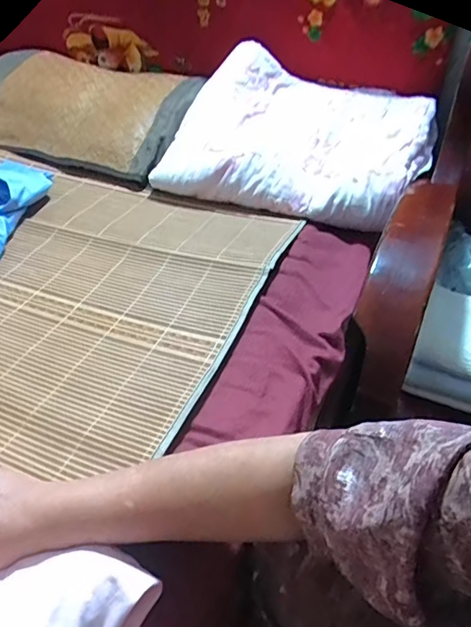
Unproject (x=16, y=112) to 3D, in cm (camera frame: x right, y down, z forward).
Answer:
(-47.1, -43.4, 108.1)

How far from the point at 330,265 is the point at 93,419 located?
0.41 meters

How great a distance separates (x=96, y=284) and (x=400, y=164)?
501 millimetres

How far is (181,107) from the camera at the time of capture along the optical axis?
1.00 meters

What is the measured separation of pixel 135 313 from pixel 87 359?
0.09 meters

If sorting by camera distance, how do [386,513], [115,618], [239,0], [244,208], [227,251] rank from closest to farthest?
[386,513], [115,618], [227,251], [244,208], [239,0]

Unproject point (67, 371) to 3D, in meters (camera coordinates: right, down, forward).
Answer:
(-0.197, 0.068, 0.588)

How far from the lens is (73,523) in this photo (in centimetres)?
39.0

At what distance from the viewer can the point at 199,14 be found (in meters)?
1.07

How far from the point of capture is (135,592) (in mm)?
363

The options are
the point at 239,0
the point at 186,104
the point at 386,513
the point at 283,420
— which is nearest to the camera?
the point at 386,513

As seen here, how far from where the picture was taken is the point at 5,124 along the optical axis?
1076 mm

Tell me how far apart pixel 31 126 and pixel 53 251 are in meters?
0.43

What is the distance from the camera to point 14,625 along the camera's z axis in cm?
34.6

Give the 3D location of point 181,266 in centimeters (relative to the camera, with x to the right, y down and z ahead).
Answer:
(-7.8, -6.8, 72.7)

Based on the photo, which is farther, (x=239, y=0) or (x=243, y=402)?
(x=239, y=0)

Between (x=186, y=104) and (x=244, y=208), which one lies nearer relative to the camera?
(x=244, y=208)

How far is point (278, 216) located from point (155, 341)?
0.34 metres

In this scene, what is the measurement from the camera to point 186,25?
1108 mm

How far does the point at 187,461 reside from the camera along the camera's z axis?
1.309 feet

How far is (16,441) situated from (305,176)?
581 mm

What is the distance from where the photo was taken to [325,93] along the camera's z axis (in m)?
1.03

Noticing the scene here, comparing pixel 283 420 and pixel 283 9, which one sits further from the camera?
pixel 283 9
